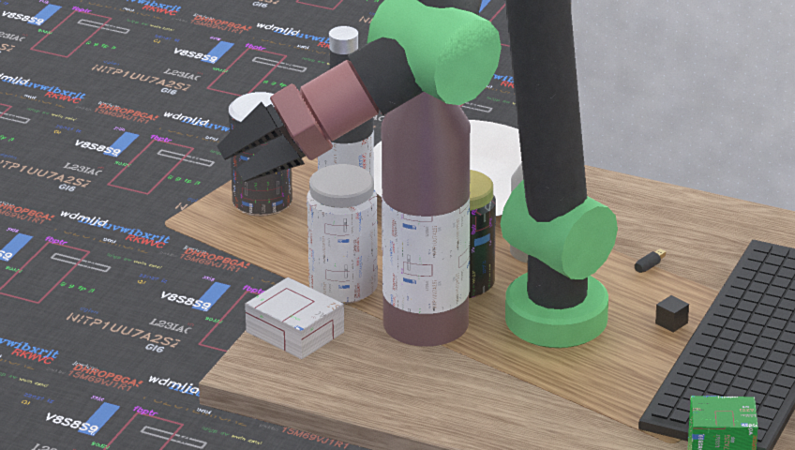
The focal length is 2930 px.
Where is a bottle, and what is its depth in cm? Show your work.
Pixel: (426, 221)
Opposite edges: (382, 219), (469, 219)
Span in pixels = 469 − 382 = 87 px
True span ≈ 8.7 cm
Distance = focal length × true span ÷ span in pixels = 2930 × 8.7 ÷ 87 = 293.0 cm
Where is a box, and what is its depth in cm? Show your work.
Pixel: (294, 318)
Opposite edges: (255, 298), (335, 337)
Span in pixels = √((335 − 255)² + (337 − 298)²) = 89 px
True span ≈ 9.1 cm
Distance = focal length × true span ÷ span in pixels = 2930 × 9.1 ÷ 89 = 299.6 cm
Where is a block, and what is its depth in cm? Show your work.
Pixel: (672, 313)
Opposite edges: (656, 306), (687, 321)
Span in pixels = √((687 − 656)² + (321 − 306)²) = 34 px
True span ≈ 3.6 cm
Distance = focal length × true span ÷ span in pixels = 2930 × 3.6 ÷ 34 = 310.2 cm
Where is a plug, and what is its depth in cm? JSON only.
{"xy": [649, 261], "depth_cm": 308.1}
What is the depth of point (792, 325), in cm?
296.9
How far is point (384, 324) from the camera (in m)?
2.993
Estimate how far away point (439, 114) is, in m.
2.846
